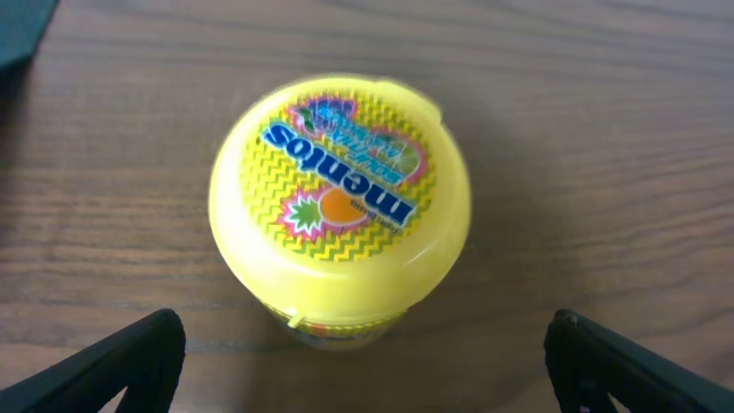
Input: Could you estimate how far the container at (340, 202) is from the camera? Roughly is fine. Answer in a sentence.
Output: Its depth is about 71 mm.
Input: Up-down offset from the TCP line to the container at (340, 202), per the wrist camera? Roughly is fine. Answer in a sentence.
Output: It's 42 mm up.
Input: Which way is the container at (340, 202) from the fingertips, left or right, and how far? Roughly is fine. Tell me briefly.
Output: Roughly 4 mm to the left for the container at (340, 202).
